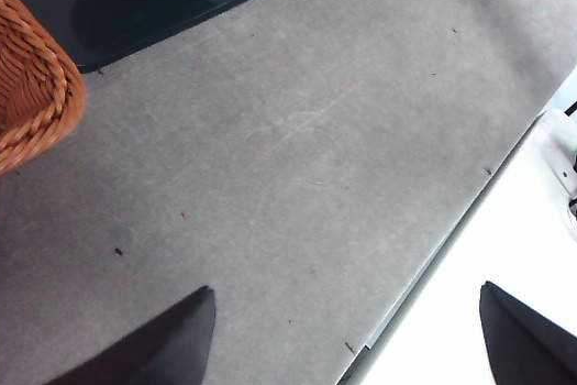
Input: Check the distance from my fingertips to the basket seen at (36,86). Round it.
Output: 23cm
